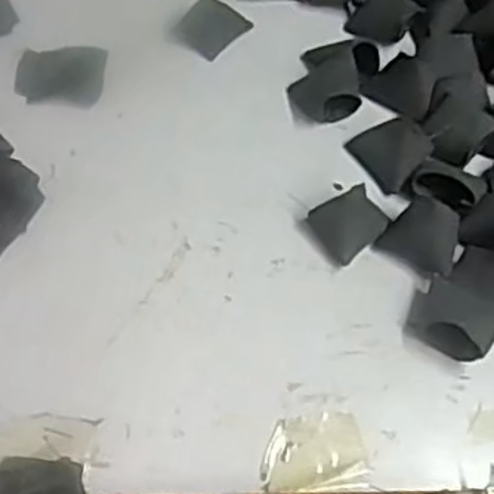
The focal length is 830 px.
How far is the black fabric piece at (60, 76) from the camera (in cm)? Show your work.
Edge pixels: (16, 71), (104, 78)
True size ≈ 5.7 cm
Size in pixels = √((104 - 16)² + (78 - 71)²) = 88 px
Distance = focal length · true size / size in pixels = 830 · 5.7 / 88 = 53.8 cm
